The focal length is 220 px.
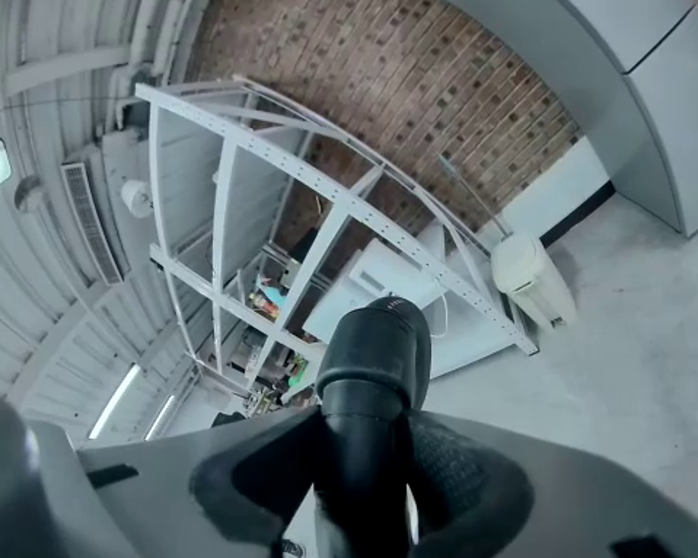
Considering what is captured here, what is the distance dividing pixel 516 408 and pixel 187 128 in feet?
6.171

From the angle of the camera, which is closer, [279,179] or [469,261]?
[469,261]

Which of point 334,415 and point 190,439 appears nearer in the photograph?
point 190,439

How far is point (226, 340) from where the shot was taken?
6.604ft

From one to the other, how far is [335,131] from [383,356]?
1.146m

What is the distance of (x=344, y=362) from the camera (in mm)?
96

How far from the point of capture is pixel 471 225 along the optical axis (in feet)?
3.836

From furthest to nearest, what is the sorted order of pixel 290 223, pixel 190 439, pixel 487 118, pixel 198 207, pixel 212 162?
pixel 290 223, pixel 198 207, pixel 212 162, pixel 487 118, pixel 190 439

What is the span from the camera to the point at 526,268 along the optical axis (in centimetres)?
61.8

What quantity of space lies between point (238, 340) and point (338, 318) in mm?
2210

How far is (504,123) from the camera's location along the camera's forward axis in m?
0.798

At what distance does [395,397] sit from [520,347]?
99.6 centimetres

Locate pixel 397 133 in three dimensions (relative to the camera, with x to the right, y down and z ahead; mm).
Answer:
(234, -742, 1004)

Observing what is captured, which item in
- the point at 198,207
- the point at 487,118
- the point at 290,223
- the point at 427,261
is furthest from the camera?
the point at 290,223

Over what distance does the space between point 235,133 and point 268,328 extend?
100.8 cm

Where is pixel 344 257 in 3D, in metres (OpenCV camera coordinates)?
(-0.032, -0.157, 1.576)

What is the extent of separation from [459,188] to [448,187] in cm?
6.3

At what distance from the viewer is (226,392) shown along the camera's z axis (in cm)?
513.6

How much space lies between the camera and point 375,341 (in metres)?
0.101

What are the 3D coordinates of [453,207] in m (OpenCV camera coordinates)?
(0.584, -0.412, 1.147)

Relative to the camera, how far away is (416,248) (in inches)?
25.51

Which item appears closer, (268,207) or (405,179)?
(405,179)

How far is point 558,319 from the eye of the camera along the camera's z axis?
0.709 meters
